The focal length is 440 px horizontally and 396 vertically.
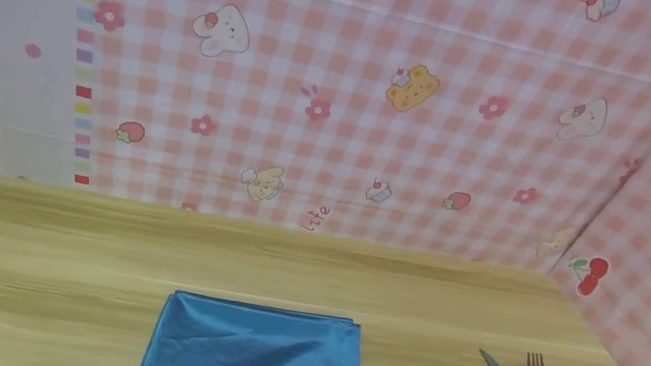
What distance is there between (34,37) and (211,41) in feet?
0.728

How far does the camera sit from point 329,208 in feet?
2.382

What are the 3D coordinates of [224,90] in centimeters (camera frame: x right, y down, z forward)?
(-13.6, -13.8, 59.7)

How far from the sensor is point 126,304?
49.5cm

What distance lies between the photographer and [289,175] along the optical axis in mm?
685

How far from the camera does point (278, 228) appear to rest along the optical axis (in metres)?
0.723

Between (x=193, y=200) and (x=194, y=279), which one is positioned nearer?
(x=194, y=279)

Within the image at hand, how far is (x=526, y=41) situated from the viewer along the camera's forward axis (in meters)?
0.600

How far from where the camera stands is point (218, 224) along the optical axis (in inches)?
26.82

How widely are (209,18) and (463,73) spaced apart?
33.1cm

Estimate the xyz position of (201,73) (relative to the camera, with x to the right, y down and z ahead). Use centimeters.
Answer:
(-16.2, -15.9, 57.7)

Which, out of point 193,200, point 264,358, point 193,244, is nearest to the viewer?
point 264,358

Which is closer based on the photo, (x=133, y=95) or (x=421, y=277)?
(x=133, y=95)

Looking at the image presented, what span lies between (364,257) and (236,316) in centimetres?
26.3

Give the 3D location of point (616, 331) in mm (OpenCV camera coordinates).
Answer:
(423, 244, 704)

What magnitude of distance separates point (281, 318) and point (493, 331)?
321 millimetres

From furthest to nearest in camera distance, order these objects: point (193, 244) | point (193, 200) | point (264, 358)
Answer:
point (193, 200) > point (193, 244) > point (264, 358)

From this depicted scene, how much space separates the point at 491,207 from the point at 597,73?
242 mm

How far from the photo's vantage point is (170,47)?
55.4 cm

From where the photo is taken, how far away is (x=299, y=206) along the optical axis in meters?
0.720

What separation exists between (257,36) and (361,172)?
0.876ft

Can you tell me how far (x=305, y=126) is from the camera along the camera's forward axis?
632 mm

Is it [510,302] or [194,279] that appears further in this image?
[510,302]
